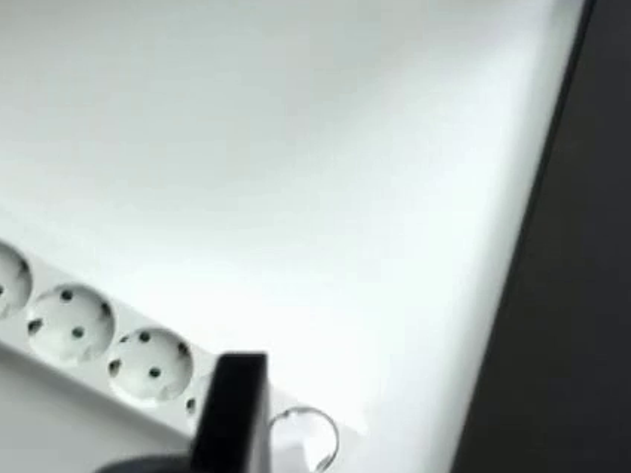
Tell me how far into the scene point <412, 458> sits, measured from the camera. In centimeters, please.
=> 59.9 centimeters.
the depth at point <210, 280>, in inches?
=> Around 21.9 inches.
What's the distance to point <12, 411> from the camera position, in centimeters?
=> 55.0 centimeters, roughly.
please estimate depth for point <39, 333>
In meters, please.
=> 0.517 meters.
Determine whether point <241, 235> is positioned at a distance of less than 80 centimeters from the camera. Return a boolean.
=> true
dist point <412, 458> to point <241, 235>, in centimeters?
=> Approximately 16.0 centimeters.
